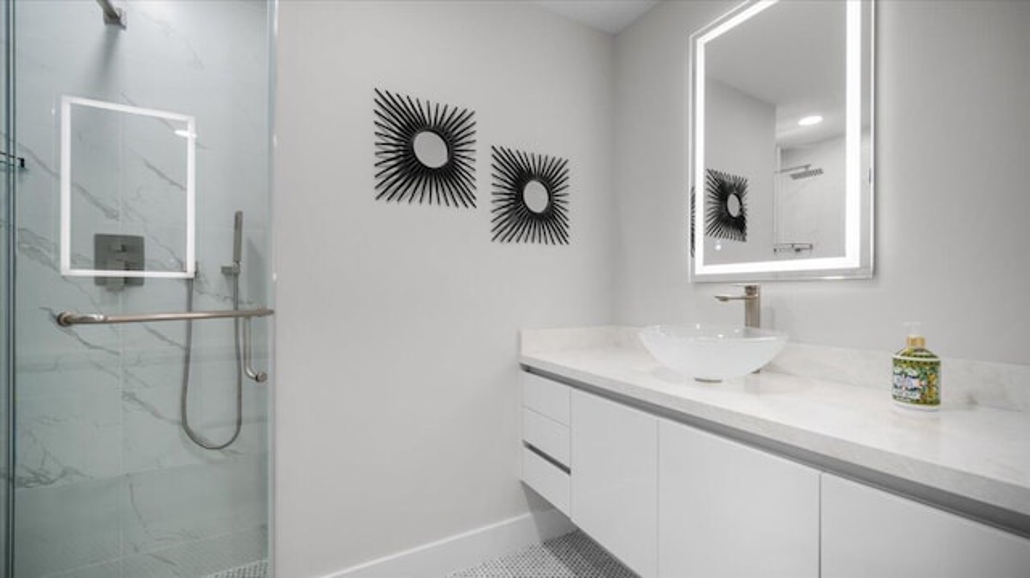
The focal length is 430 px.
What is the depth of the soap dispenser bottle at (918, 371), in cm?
94.0
